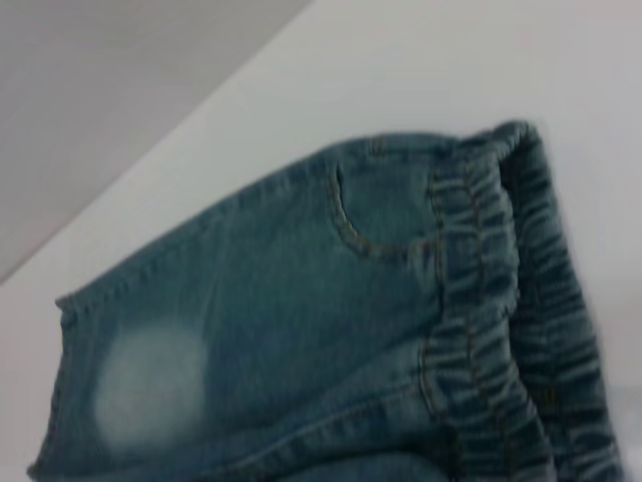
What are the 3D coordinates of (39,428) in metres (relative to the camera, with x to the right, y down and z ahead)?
(-0.297, 0.192, 0.634)

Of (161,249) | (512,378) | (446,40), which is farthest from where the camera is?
(161,249)

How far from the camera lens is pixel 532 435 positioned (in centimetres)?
26.1

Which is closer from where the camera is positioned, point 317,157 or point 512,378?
point 512,378

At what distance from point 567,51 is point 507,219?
3.81 inches

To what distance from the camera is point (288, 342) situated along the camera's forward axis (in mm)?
394

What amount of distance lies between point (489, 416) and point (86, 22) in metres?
0.385

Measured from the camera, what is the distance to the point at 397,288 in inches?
13.30

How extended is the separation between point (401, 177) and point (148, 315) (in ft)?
0.930

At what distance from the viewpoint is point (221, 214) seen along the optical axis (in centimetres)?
48.5

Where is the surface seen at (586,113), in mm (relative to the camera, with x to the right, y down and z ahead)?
(126, -62, 298)

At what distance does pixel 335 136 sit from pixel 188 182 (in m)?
0.179

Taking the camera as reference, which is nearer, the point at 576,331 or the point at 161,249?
the point at 576,331

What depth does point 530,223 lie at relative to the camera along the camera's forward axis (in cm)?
30.0

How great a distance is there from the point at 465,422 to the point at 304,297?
15.0cm

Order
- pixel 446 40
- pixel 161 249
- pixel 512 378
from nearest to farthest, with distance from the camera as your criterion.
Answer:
pixel 512 378 < pixel 446 40 < pixel 161 249

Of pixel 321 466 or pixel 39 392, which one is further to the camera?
pixel 39 392

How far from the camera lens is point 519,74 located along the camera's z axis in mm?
330

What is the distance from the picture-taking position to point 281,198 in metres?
0.436

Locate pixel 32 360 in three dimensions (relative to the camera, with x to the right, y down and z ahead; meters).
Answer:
(-0.328, 0.132, 0.684)

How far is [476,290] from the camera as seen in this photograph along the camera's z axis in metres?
0.293

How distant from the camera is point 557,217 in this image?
294mm

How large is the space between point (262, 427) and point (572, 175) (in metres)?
0.223
